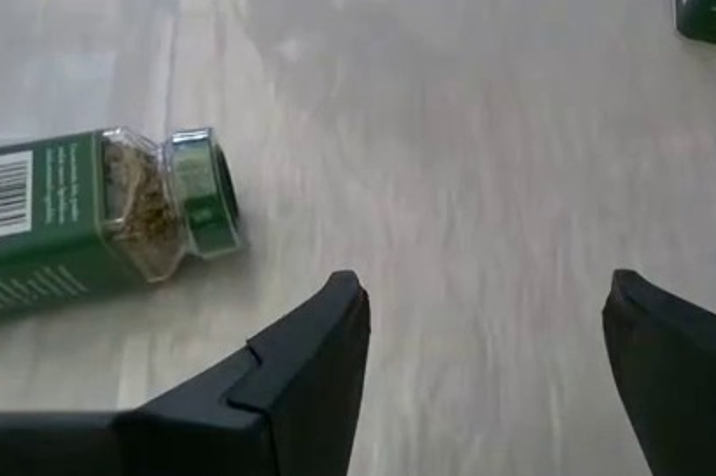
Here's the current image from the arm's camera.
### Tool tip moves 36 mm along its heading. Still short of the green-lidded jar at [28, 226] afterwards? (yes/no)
Yes.

